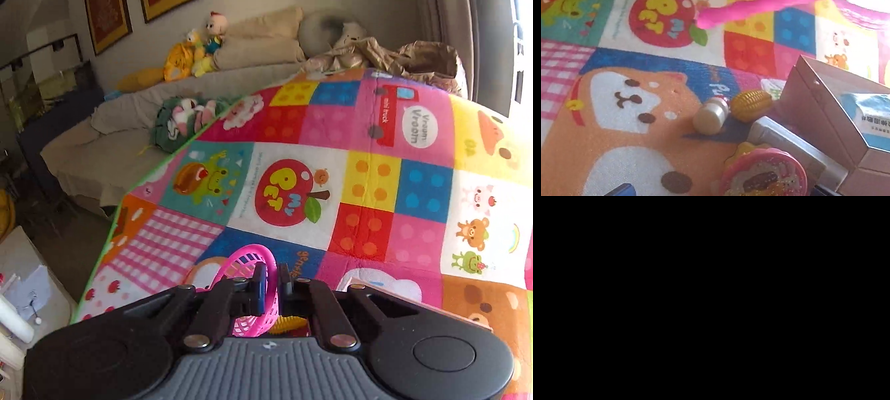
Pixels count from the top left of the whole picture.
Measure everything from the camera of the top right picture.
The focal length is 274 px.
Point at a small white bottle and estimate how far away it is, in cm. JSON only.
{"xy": [712, 116], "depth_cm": 24.0}
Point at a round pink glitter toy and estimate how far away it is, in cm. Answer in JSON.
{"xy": [763, 187], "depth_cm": 16.5}
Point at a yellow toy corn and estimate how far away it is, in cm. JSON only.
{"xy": [752, 103], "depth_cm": 27.3}
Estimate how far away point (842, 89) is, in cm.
35.3
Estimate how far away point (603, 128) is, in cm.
21.8
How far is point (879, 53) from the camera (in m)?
0.599
